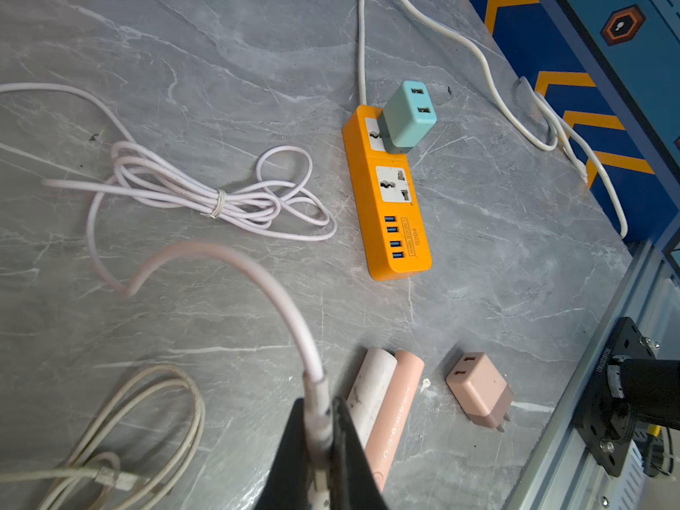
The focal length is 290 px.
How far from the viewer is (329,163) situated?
11.08 inches

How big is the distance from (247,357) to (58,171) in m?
0.18

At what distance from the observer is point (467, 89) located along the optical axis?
425 millimetres

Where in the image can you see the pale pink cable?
(204, 199)

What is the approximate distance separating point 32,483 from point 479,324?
35.5 centimetres

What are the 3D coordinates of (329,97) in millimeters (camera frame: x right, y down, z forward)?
(-13, -159, 304)

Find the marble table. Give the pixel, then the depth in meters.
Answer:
(54, 332), 0.159 meters

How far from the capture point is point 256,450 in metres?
0.19

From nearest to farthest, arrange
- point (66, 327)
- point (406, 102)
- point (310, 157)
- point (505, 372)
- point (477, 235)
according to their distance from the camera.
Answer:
point (66, 327)
point (406, 102)
point (310, 157)
point (505, 372)
point (477, 235)

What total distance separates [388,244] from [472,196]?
17.8 cm

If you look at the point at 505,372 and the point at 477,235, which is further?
the point at 477,235

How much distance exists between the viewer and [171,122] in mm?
222

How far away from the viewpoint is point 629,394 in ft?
1.16

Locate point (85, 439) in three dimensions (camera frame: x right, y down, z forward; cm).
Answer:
(-14.5, 9.8, 15.4)

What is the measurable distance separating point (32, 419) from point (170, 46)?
0.897ft

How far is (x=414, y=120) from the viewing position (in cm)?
23.9

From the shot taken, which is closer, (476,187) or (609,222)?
(476,187)

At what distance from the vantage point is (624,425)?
1.147ft

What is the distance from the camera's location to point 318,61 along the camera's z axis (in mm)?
311
